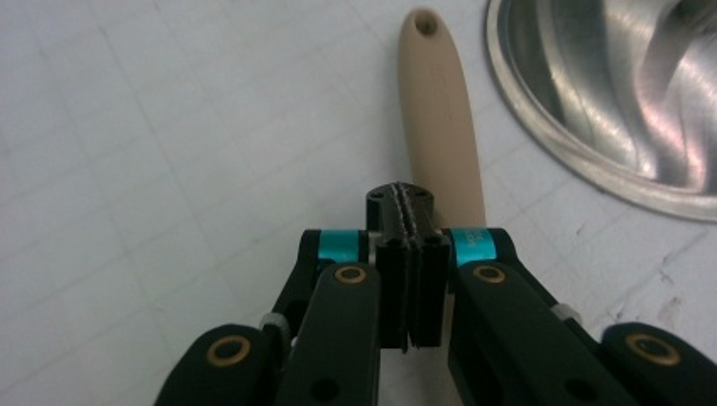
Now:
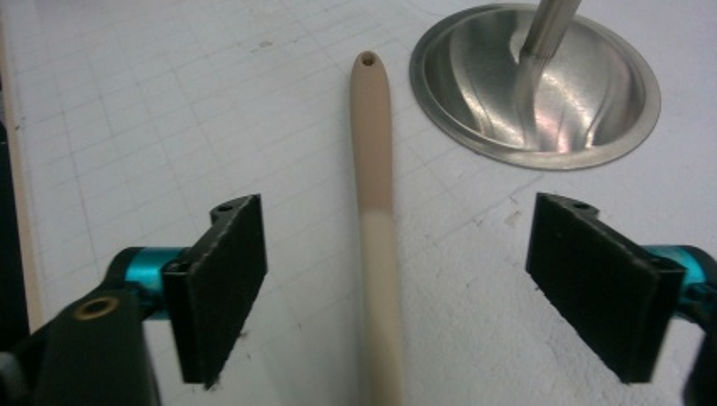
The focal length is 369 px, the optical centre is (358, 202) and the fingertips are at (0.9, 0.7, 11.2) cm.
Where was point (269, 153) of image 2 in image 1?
[274, 188]
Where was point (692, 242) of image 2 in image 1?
out of view
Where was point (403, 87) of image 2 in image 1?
[475, 69]
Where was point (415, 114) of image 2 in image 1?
[499, 119]
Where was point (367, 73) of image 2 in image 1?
[428, 50]
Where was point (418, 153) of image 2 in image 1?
[511, 190]
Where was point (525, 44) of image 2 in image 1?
[682, 7]
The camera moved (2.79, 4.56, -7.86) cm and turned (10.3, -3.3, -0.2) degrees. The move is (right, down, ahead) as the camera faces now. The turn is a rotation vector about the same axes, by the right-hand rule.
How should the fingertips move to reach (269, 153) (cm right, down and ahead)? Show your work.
Match in image 1: (274, 188)
Lens distortion: small
Corrected for the turn = (274, 188) rotated by (-10.3, 3.3, 0.2) degrees = (295, 254)
Shift in y = 254 - 153 = 101 px
Pixels from centre = 254 - 202 = 52 px
Depth = (focal length * move down - pixels from centre * move ahead) / shift = (369 * 4.56 - 52 * (-7.86)) / 101 = (1682.64 - (-408.72)) / 101 = 2091.36 / 101 = 20.7 cm
Right of the camera = (x - centre x) * depth / focal length = (269 - 358) * 20.7 / 369 = -5.0 cm
Down from the camera = (y - centre y) * depth / focal length = (153 - 202) * 20.7 / 369 = -2.7 cm
Offset = (right, down, depth) - fingertips = (-5.0, -2.7, 20.7) - (0.9, 0.7, 11.2) = (-5.9, -3.4, 9.5) cm
Would the fingertips close on that exact spot? no
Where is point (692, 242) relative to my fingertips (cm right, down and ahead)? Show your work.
Match in image 1: out of view, so can't triangulate
Estimated depth ≈ 16.9 cm
Right of the camera ≈ 15.5 cm
Down from the camera ≈ 1.9 cm
Offset = (right, down, depth) - fingertips = (15.5, 1.9, 16.9) - (0.9, 0.7, 11.2) = (14.6, 1.2, 5.7) cm
Would the fingertips close on that exact spot? no
